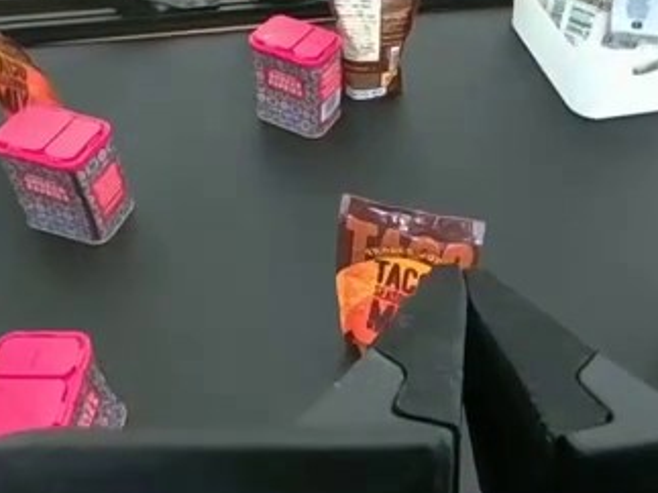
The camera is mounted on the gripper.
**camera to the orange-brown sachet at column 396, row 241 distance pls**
36.1 cm

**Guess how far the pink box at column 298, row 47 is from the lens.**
51.8 cm

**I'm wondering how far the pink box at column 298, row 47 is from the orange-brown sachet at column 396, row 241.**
22.2 cm

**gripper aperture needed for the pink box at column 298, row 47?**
7.1 cm

